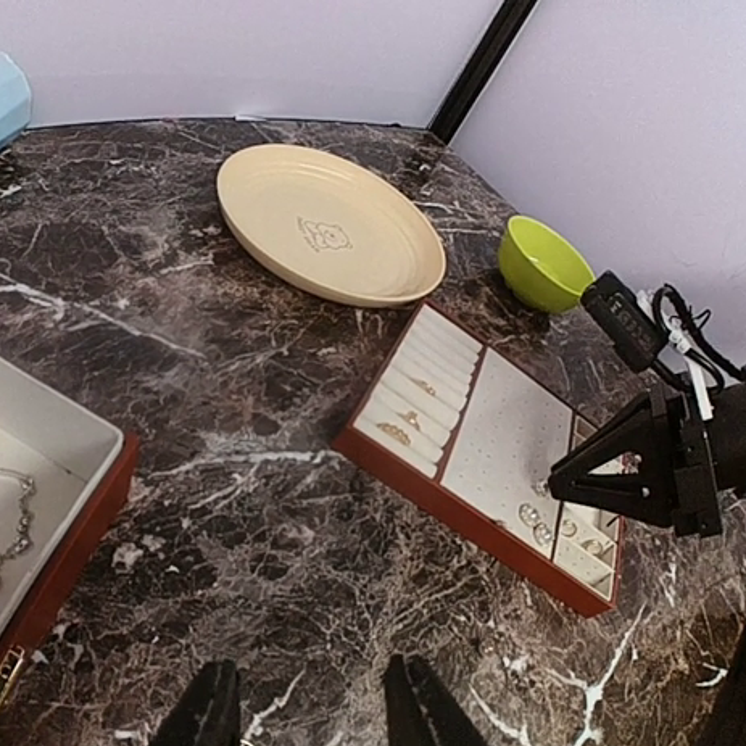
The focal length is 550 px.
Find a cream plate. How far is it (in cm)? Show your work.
Location: (318, 218)
Edge pixels: (221, 168), (436, 285)
Span in pixels = sqrt((436 - 221)^2 + (285 - 168)^2) = 245 px
Actual span: about 19.7 cm
Depth = focal length * actual span / span in pixels = 550 * 19.7 / 245 = 44.2 cm
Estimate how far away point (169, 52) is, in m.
0.45
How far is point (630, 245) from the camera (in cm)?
62.1
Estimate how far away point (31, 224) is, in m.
0.34
